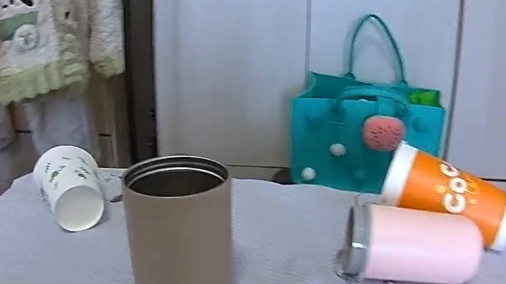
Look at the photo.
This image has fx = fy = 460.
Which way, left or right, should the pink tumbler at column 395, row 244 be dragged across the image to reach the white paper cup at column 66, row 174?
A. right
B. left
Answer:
B. left
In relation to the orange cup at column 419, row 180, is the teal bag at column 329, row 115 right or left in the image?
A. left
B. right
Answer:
A. left
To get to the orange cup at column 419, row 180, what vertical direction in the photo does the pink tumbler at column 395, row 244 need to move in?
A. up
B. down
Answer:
A. up
